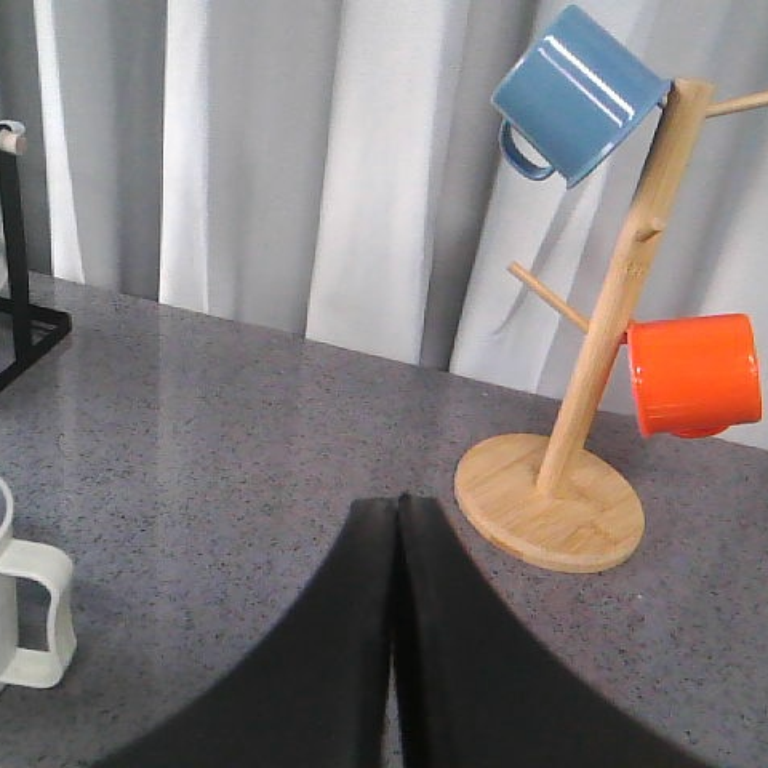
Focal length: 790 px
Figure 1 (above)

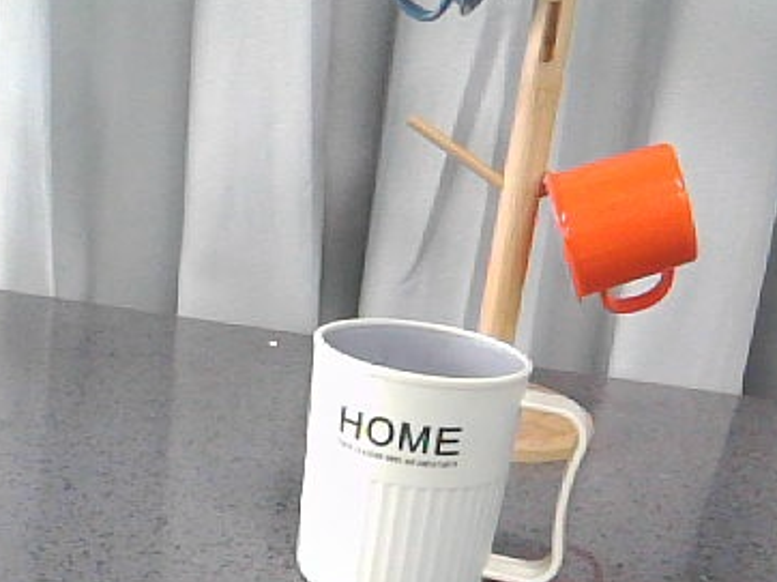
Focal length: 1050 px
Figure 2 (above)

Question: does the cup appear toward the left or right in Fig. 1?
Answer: right

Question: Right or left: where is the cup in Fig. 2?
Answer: right

